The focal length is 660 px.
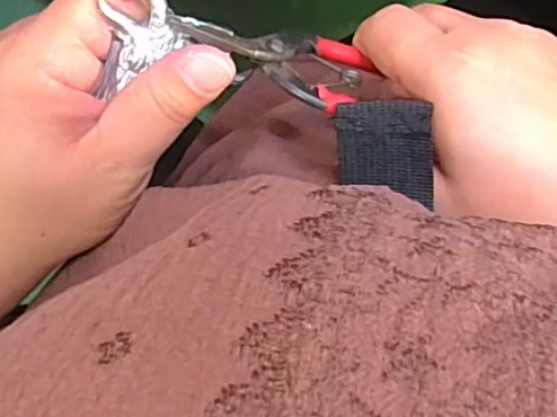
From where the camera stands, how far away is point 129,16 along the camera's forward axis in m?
0.211

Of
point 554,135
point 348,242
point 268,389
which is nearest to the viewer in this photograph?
point 268,389

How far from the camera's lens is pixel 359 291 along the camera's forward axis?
124 mm

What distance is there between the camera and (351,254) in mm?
131

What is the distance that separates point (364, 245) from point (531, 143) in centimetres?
8.9

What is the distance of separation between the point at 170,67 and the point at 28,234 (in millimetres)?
70

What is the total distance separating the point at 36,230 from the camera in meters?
0.219

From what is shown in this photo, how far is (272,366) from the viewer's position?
11.3cm

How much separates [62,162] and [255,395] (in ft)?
0.413

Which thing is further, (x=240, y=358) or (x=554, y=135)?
(x=554, y=135)

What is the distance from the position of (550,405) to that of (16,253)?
0.554 feet

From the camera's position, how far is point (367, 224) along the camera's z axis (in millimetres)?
143

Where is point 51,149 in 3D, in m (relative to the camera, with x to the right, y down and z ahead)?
(-0.069, -0.019, 0.208)

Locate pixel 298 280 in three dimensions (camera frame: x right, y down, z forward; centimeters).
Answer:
(0.4, 1.3, 12.5)

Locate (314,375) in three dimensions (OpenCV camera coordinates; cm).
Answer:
(0.6, 2.7, 11.2)

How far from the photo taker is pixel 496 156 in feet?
0.650

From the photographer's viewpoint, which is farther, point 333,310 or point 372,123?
point 372,123

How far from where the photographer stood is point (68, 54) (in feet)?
0.667

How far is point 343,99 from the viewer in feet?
0.694

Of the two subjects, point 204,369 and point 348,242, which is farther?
point 348,242

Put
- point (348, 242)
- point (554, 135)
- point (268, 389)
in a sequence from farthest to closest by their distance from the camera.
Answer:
point (554, 135), point (348, 242), point (268, 389)
